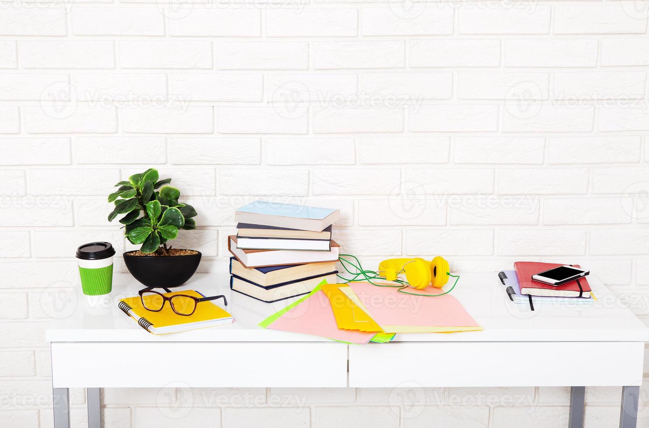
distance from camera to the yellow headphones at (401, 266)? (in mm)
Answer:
1721
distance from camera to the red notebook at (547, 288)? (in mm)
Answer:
1620
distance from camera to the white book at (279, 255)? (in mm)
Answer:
1626
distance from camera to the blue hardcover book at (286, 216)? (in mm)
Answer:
1626
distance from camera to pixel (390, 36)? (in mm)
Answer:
1761
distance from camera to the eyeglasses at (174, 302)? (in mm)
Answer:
1556
